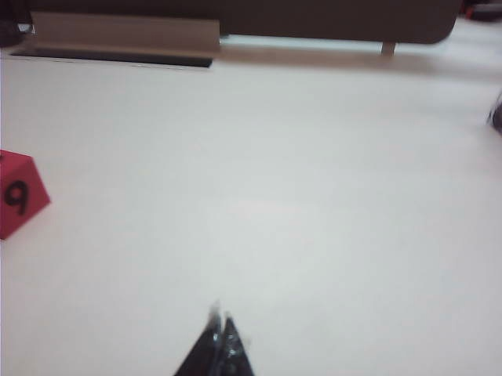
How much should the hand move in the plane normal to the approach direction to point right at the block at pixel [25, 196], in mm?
187mm to the left / 81mm down
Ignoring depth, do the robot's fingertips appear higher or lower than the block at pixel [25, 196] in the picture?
lower
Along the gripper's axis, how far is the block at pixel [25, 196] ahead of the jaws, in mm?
roughly 185mm
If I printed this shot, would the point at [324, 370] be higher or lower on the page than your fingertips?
lower
